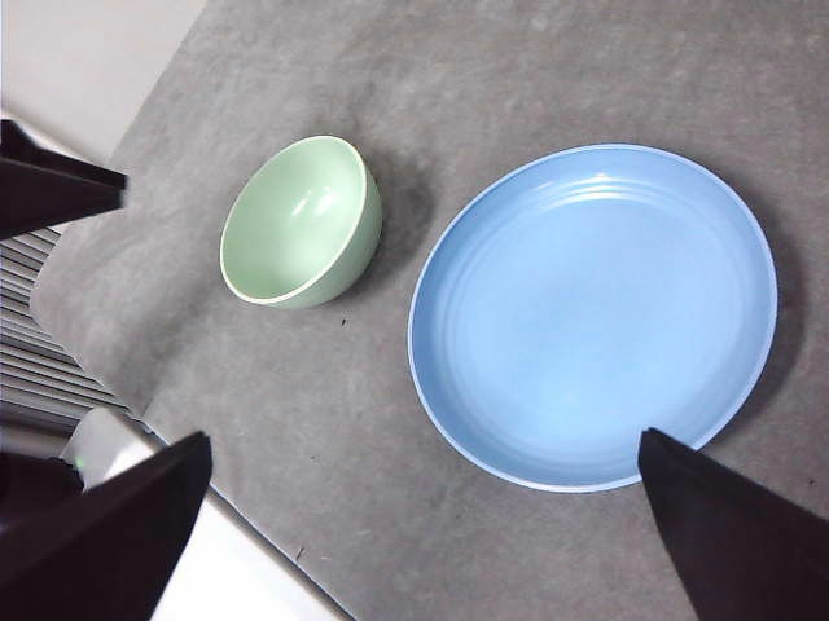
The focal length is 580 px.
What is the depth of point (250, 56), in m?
0.641
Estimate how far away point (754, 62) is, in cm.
34.0
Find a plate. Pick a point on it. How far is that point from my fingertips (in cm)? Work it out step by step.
Where the fingertips would meet: pixel (429, 448), depth ≈ 12.3 cm
Plate: pixel (595, 315), depth ≈ 32.9 cm
Forward = object depth - fingertip depth = 32.9 - 12.3 = 20.6 cm
Right of the fingertips ≈ 9.5 cm
Down from the fingertips ≈ -2.6 cm
Distance = √(forward² + right² + down²) = √(20.6² + 9.5² + (-2.6)²) = 22.8 cm
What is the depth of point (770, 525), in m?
0.082
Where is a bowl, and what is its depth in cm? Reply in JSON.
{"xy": [301, 220], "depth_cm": 48.6}
